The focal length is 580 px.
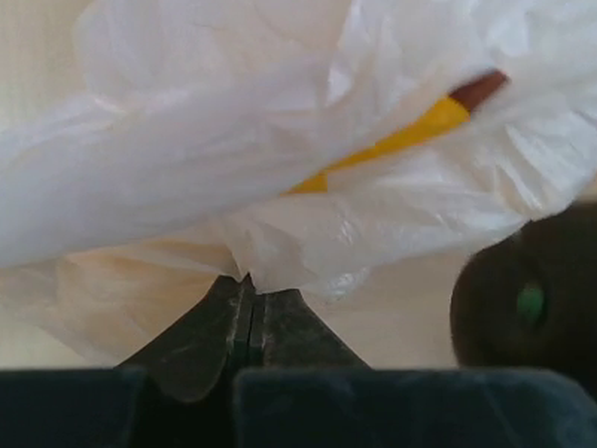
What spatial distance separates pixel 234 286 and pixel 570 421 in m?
0.089

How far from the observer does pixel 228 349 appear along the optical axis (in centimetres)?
8.7

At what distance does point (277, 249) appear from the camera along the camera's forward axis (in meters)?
0.149

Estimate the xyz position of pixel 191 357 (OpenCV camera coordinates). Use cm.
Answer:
(-1.5, 1.9, 8.3)

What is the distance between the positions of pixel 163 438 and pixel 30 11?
24.5 centimetres

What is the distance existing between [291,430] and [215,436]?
1.03 inches

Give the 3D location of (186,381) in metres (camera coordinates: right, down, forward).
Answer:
(-0.014, 0.020, 0.073)

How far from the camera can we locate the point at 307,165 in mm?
157

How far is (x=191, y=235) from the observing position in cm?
16.1

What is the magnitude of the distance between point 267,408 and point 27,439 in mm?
14

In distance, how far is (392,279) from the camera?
284 millimetres

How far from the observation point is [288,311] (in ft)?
0.338

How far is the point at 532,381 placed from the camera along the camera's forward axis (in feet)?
0.115

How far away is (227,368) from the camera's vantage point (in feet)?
0.258

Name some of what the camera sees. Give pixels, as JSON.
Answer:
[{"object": "plastic bag", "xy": [369, 60]}]
